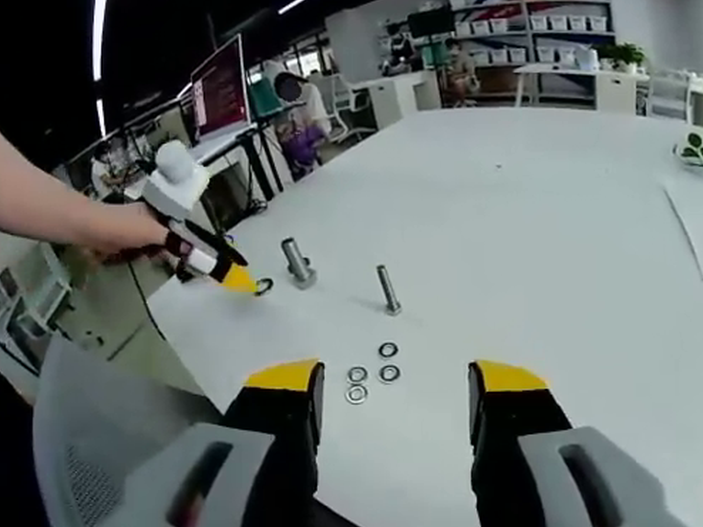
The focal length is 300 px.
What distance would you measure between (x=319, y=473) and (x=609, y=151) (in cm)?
74.6

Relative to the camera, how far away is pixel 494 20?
3358 mm

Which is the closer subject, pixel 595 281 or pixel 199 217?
pixel 595 281

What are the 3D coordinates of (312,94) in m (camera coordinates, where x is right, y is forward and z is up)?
(-0.389, 2.393, 1.503)

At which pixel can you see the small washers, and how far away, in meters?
(392, 373), 0.259 meters

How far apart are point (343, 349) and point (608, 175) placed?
0.528 meters

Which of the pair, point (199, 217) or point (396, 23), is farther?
point (396, 23)

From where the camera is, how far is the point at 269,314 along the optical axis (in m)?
0.376

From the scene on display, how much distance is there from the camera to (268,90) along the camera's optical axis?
169.7 cm

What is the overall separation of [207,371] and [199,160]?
46.2cm

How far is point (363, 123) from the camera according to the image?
3722 mm

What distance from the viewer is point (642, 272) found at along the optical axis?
0.715 ft

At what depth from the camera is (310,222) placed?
0.548 metres

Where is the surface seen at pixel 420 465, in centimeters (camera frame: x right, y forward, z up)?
(4.6, 18.4, -15.2)

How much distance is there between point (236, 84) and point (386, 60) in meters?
4.853

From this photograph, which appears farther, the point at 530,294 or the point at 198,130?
the point at 198,130

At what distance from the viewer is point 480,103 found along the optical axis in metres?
3.870

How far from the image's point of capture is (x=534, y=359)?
8.47 inches

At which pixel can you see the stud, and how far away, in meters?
[295, 262], 0.380 meters
